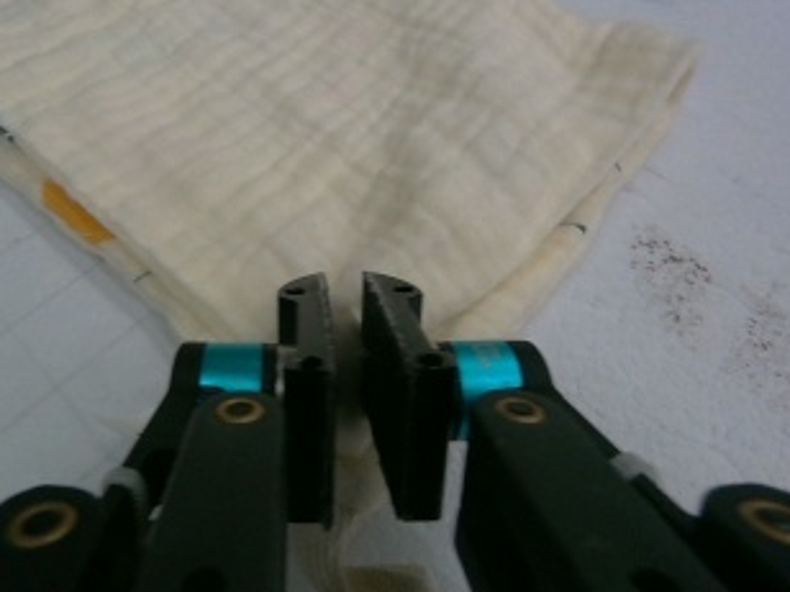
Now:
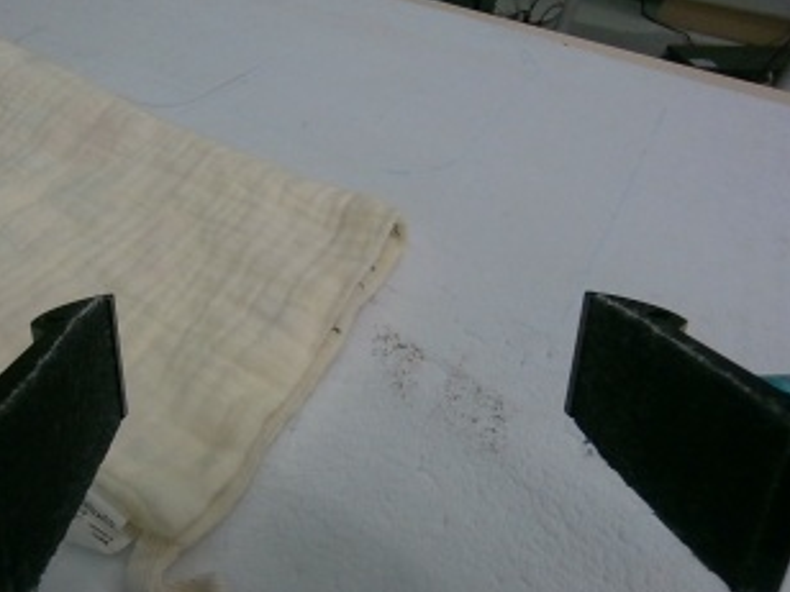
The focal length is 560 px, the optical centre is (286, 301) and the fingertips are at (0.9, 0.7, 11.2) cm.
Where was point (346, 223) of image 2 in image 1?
[604, 62]
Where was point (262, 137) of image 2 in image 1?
out of view
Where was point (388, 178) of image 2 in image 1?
[643, 7]
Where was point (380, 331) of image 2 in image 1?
[642, 235]
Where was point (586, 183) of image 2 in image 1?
out of view
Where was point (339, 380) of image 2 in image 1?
[583, 300]
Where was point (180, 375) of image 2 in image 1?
[368, 236]
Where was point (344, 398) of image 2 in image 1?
[592, 327]
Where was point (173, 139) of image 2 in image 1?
out of view
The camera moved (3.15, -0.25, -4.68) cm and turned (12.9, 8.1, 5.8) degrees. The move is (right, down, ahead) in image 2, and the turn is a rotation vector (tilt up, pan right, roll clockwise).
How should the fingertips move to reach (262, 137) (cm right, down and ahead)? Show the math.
Same point in image 1: out of view, so can't triangulate
Estimated depth ≈ 27.2 cm
Right of the camera = (x - centre x) · depth / focal length = (262 - 286) · 27.2 / 560 = -1.2 cm
Down from the camera = (y - centre y) · depth / focal length = (137 - 301) · 27.2 / 560 = -8.0 cm
From the fingertips = (right, down, depth) - fingertips = (-1.2, -8.0, 27.2) - (0.9, 0.7, 11.2) = (-2.1, -8.7, 16.0) cm
Would the fingertips close on that exact spot? no
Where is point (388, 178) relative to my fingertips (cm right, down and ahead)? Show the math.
Same point in image 1: (643, 7)
Lens distortion: small
Without the rotation = (643, 7) rotated by (-12.9, -8.1, -5.8) degrees = (495, 142)
Shift in x = 495 - 388 = 107 px
Pixels from centre = 495 - 286 = 209 px
Depth = (focal length · move right - pixels from centre · move ahead) / shift = (560 · 3.15 - 209 · (-4.68)) / 107 = (1764 - (-978.12)) / 107 = 2742.12 / 107 = 25.6 cm
Right of the camera = (x - centre x) · depth / focal length = (388 - 286) · 25.6 / 560 = 4.7 cm
Down from the camera = (y - centre y) · depth / focal length = (178 - 301) · 25.6 / 560 = -5.6 cm
From the fingertips = (right, down, depth) - fingertips = (4.7, -5.6, 25.6) - (0.9, 0.7, 11.2) = (3.8, -6.3, 14.4) cm
Would the fingertips close on that exact spot? no
